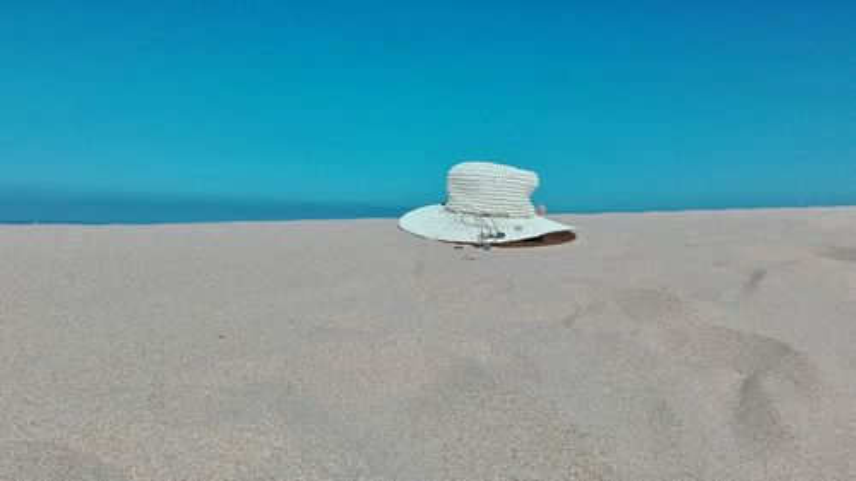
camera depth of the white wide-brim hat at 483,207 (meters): 1.43
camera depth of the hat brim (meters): 1.38
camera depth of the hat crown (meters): 1.43
